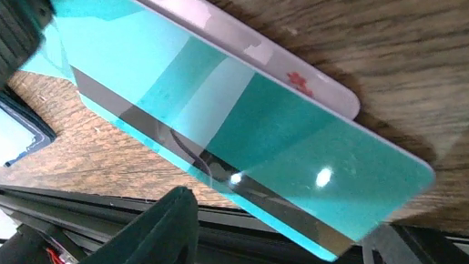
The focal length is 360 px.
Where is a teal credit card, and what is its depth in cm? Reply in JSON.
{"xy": [319, 177], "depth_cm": 7.1}
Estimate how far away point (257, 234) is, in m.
0.15
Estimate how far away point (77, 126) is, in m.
0.14
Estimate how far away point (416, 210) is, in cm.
6.6
